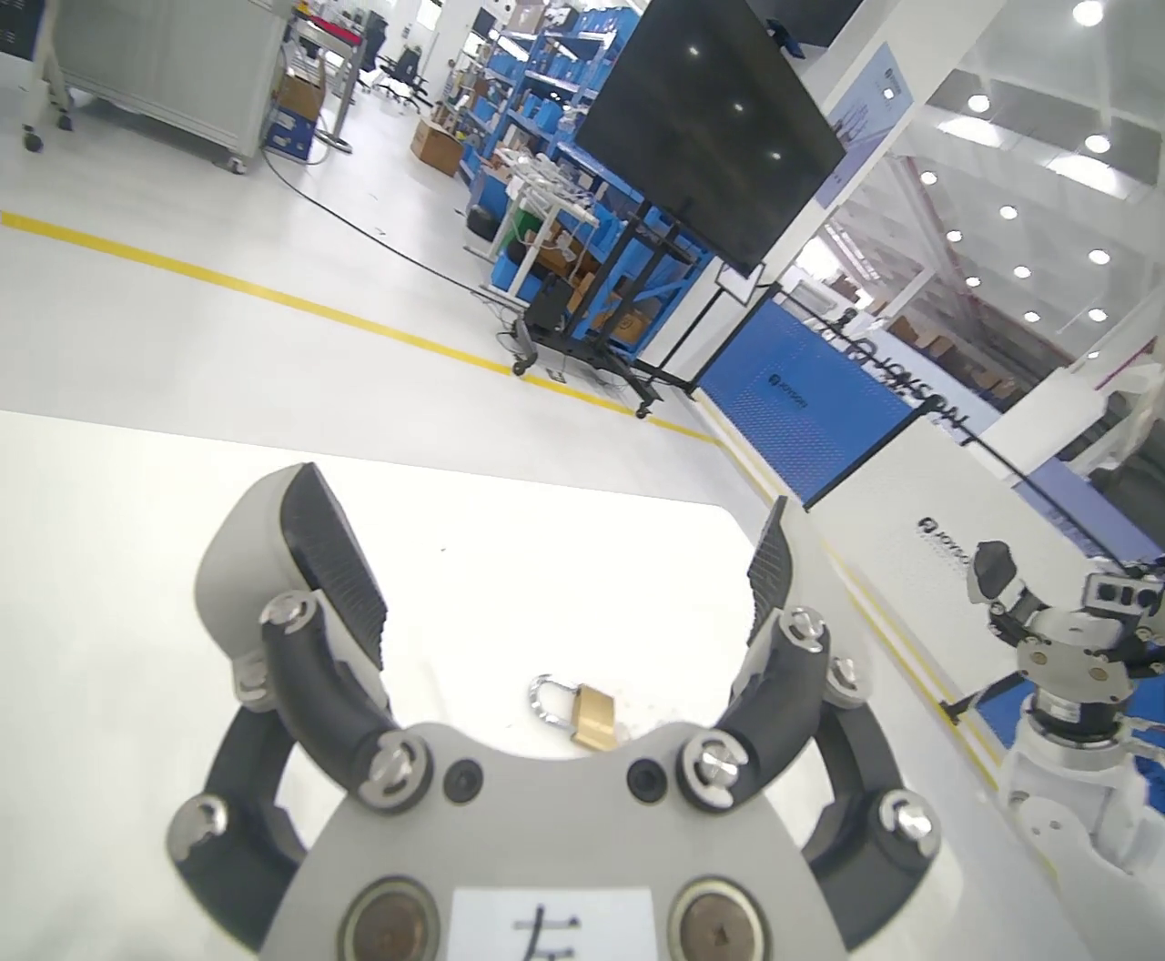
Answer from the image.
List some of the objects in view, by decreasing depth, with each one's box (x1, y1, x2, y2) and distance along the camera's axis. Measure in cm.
1. black office chair: [376, 48, 431, 113]; 540.2 cm
2. cardboard box: [411, 117, 464, 177]; 480.6 cm
3. blue storage bin: [469, 170, 508, 221]; 401.8 cm
4. blue storage bin: [532, 100, 563, 133]; 368.2 cm
5. cardboard box: [592, 308, 651, 348]; 332.1 cm
6. blue partition panel: [701, 303, 909, 501]; 311.2 cm
7. blue storage bin: [491, 251, 541, 301]; 302.6 cm
8. blue box: [266, 106, 316, 161]; 268.6 cm
9. cardboard box: [267, 75, 325, 161]; 258.9 cm
10. white partition panel: [812, 420, 1089, 698]; 258.4 cm
11. black TV stand: [512, 201, 694, 419]; 243.5 cm
12. black flat screen TV: [576, 0, 844, 275]; 196.4 cm
13. brass padlock: [529, 674, 618, 751]; 33.3 cm

